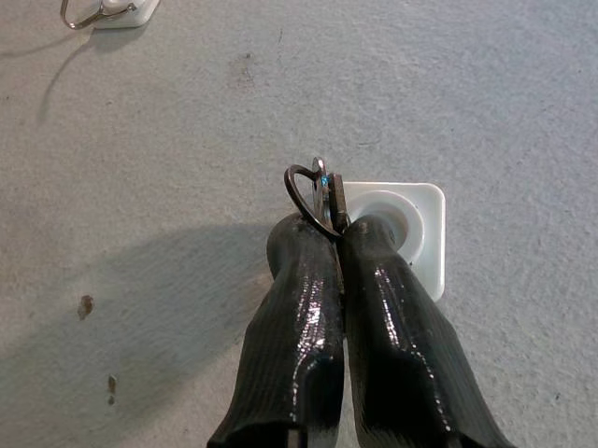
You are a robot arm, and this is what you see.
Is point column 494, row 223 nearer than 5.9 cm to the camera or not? No.
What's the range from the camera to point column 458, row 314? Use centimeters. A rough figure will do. 12
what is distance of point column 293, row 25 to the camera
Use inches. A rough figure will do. 8
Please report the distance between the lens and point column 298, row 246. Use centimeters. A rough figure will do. 9
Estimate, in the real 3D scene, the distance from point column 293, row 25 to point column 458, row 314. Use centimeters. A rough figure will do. 16
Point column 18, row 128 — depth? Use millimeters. 215
